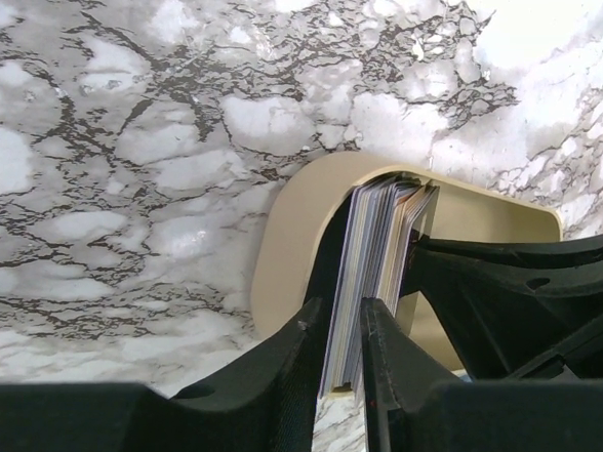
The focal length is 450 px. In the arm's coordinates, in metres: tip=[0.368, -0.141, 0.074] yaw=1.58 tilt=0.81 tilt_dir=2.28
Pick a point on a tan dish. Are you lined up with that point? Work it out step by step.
Tan dish: at (479, 215)
Where the gripper would land if lowered straight down: (276, 264)
Error right in the image: about 0.152 m
Error up in the image: about -0.012 m, after correcting for the viewing angle (in raw pixels, the point is above the landing spot)
Image right, in the arm's axes = (cos(yaw), sin(yaw)) = (cos(1.58), sin(1.58)) = (-0.009, 1.000)
Image up, in the arm's axes = (-sin(yaw), cos(yaw)) = (-1.000, -0.009)
Move = error right * image right + error up * image up = 0.152 * (-0.009, 1.000) + (-0.012) * (-1.000, -0.009) = (0.011, 0.152) m
New position = tip + move = (0.368, -0.141) + (0.011, 0.152) = (0.379, 0.011) m
Distance to move = sqrt(0.011^2 + 0.152^2) = 0.152 m
Lined up (within 0.02 m)? 0.152 >= 0.02, so no
